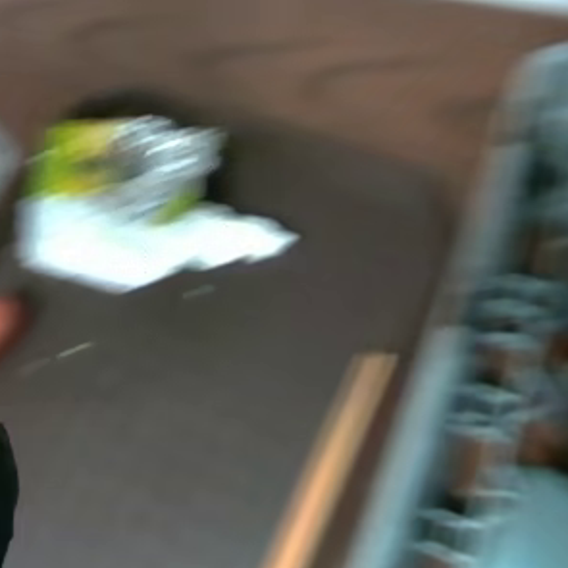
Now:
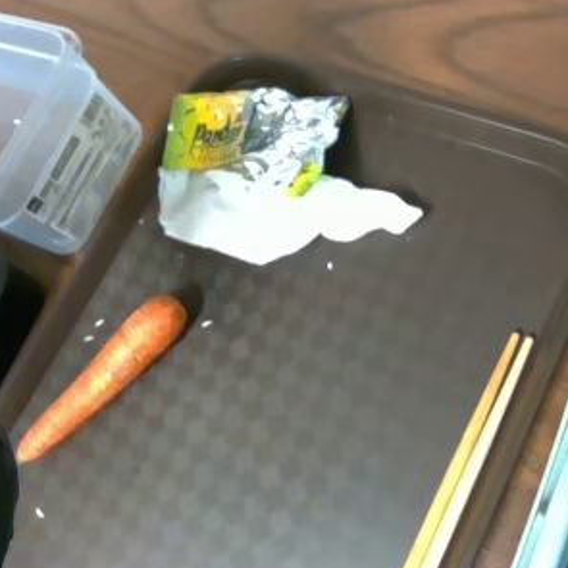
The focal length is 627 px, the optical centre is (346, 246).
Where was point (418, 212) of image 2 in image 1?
[293, 237]
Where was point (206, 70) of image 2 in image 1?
[83, 99]
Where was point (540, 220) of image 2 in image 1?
[396, 247]
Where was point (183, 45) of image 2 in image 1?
[60, 73]
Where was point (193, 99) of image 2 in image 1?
[67, 126]
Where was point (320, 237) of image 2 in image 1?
[191, 262]
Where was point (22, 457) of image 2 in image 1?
moved
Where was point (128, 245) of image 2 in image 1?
out of view
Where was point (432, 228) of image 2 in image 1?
[298, 254]
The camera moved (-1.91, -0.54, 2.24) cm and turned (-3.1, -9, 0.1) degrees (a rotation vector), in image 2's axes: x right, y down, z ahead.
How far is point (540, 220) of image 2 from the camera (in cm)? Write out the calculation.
In image 1: (396, 247)
Lens distortion: small
With the camera's turn undone = (396, 247) rotated by (3.1, 9, -0.1) degrees = (497, 212)
Disparity in x = 497 - 540 = -43 px
Pixels from centre = 497 - 346 = 151 px
Depth = (focal length · move right - pixels from centre · move ahead) / disparity = (627 · (-1.91) - 151 · 2.24) / (-43) = (-1197.57 - 338.24) / (-43) = -1535.81 / (-43) = 35.7 cm
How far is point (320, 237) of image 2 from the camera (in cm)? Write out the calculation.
In image 1: (191, 262)
Lens distortion: small
With the camera's turn undone = (191, 262) rotated by (3.1, 9, -0.1) degrees = (292, 228)
Disparity in x = 292 - 320 = -28 px
Pixels from centre = 292 - 346 = -54 px
Depth = (focal length · move right - pixels from centre · move ahead) / disparity = (627 · (-1.91) - (-54) · 2.24) / (-28) = (-1197.57 - (-120.96)) / (-28) = -1076.61 / (-28) = 38.5 cm
